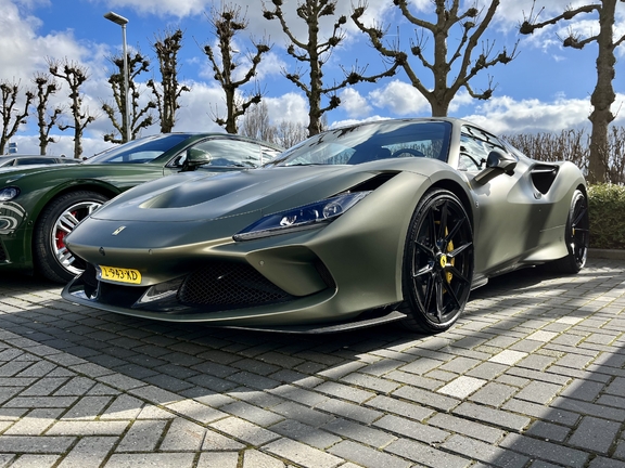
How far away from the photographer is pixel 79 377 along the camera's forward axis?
2.62m

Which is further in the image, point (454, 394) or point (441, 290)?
point (441, 290)

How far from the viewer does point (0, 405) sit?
233 cm

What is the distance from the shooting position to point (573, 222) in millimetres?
5237

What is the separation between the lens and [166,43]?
2593 centimetres

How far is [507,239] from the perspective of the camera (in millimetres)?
3989

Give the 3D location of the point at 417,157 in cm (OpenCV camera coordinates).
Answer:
(60, -44, 331)

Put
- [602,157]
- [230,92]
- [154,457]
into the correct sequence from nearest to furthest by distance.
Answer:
[154,457], [602,157], [230,92]

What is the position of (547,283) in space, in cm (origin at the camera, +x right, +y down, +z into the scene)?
(205, 43, 503)

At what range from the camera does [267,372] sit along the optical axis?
2.68 metres

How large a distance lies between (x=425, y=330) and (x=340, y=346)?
481mm

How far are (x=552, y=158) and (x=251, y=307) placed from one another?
1777cm

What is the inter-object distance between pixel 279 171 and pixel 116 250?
1073mm

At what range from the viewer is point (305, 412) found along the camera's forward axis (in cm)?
222

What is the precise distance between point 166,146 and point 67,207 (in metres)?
1.23

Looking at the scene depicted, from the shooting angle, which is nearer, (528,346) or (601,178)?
(528,346)

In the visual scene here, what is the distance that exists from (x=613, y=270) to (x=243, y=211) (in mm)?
4672

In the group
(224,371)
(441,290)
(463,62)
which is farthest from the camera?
(463,62)

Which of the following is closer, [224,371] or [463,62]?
[224,371]

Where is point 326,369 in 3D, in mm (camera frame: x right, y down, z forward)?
(63, 638, 2707)

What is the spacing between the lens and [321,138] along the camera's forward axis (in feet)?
14.4

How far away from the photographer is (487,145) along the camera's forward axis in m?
4.35

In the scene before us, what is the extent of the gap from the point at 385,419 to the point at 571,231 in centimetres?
370
